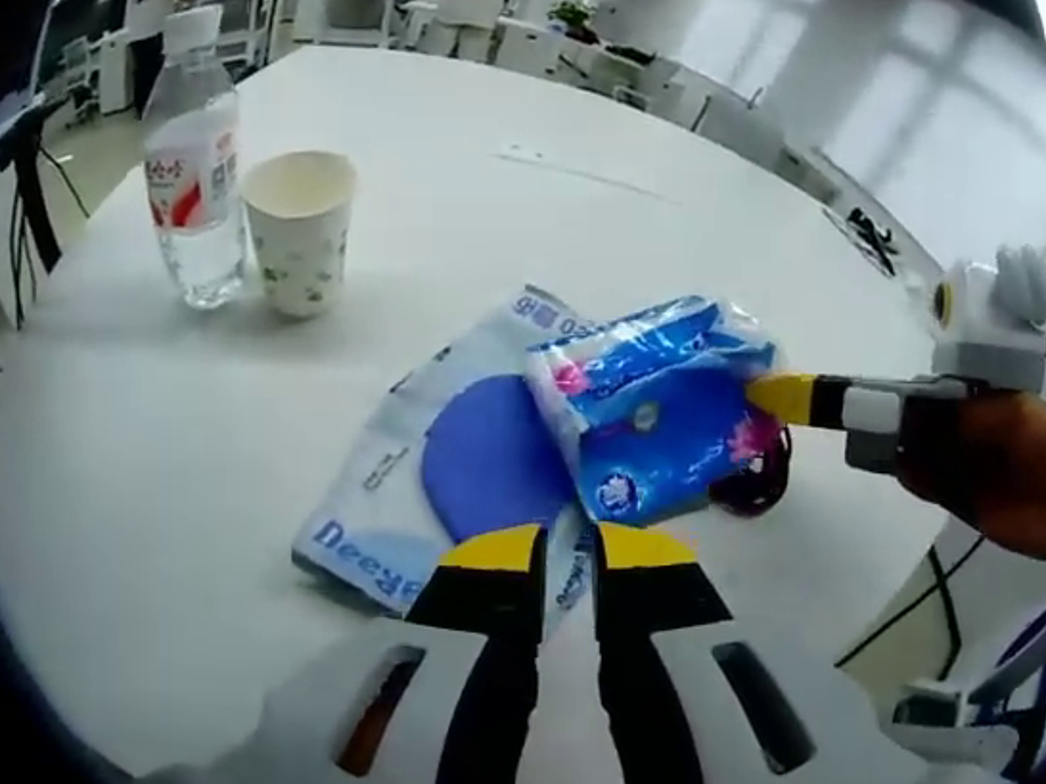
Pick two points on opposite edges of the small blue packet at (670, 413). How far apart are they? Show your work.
True size: about 10.7 cm
Opposite edges: (633, 314), (701, 494)
Size in pixels = sqrt((701 - 633)^2 + (494 - 314)^2) = 192 px
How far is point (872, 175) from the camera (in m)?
1.866
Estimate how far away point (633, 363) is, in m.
0.211
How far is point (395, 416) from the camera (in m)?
0.182
